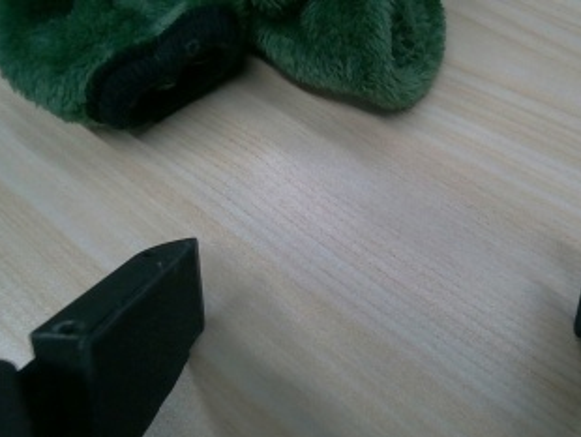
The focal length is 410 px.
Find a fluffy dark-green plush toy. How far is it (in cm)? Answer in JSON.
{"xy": [358, 49], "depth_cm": 11.4}
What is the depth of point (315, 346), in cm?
9.7
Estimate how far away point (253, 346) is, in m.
0.10
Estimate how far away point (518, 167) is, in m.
0.12
